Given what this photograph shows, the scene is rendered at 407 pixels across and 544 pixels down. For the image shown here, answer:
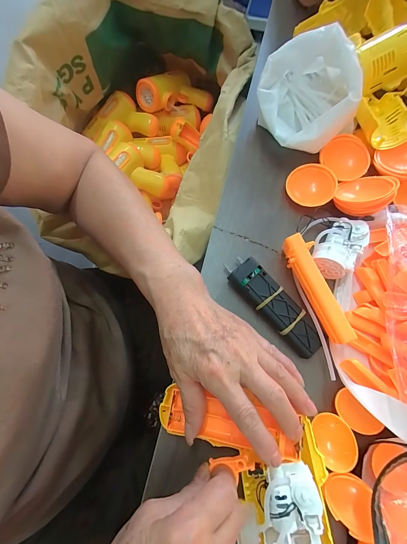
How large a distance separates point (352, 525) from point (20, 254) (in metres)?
0.323

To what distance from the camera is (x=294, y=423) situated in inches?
7.31

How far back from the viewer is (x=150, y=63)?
1.720ft

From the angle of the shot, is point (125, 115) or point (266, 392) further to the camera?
point (125, 115)

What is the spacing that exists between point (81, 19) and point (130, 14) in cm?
9.9

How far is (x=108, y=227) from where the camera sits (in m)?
0.245

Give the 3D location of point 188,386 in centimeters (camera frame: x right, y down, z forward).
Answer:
(-1.2, 9.3, 20.3)

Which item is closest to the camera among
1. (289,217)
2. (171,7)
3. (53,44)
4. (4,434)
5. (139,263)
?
(4,434)

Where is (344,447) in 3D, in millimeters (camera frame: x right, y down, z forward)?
(123, 152, 218)

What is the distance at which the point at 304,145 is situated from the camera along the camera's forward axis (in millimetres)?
290

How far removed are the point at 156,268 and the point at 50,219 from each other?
7.73 inches

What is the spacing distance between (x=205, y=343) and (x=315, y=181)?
0.226 m

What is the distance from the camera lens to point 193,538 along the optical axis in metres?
0.143

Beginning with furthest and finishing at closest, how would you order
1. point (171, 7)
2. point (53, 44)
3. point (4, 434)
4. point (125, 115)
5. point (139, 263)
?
point (125, 115), point (171, 7), point (53, 44), point (139, 263), point (4, 434)

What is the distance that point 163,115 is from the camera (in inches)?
21.71

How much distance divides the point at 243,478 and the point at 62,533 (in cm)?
26.2

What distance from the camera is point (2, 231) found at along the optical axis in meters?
0.163

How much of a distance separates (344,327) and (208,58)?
0.563 meters

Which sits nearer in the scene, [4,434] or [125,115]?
[4,434]

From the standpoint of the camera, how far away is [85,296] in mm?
299

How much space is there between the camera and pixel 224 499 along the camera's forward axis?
0.165 m

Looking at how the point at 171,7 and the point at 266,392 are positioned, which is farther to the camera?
the point at 171,7

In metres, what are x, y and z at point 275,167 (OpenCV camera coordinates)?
(0.091, -0.132, 0.316)
